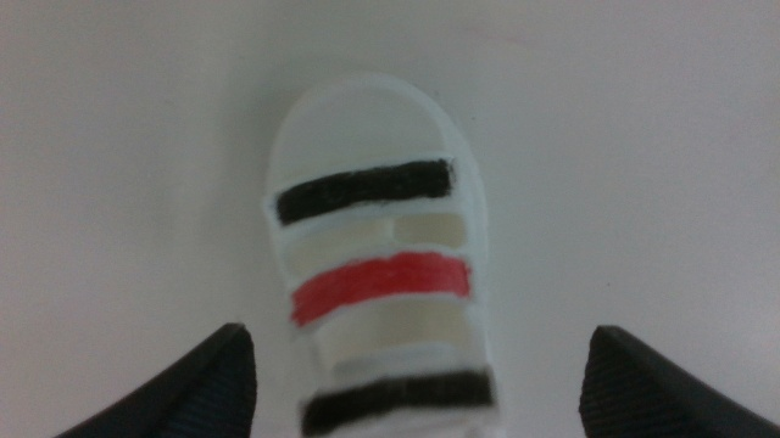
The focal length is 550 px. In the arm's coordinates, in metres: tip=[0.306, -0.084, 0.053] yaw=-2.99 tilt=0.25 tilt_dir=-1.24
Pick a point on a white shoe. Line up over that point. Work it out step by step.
White shoe: at (374, 263)
Where the gripper would land: (415, 370)
Error right in the image ≈ -0.009 m
Error up in the image ≈ 0.024 m
Image right, in the arm's axes = (cos(yaw), sin(yaw)) = (cos(-2.99), sin(-2.99)) = (-0.989, -0.151)
Image up, in the arm's axes = (-sin(yaw), cos(yaw)) = (0.151, -0.989)
Move = error right × image right + error up × image up = -0.009 × (-0.989, -0.151) + 0.024 × (0.151, -0.989) = (0.013, -0.022) m
New position = tip + move = (0.306, -0.084) + (0.013, -0.022) = (0.319, -0.106) m
Length of the move = √(0.013² + (-0.022)²) = 0.026 m
Lined up before the move (within 0.02 m)? 0.026 ≥ 0.02, so no
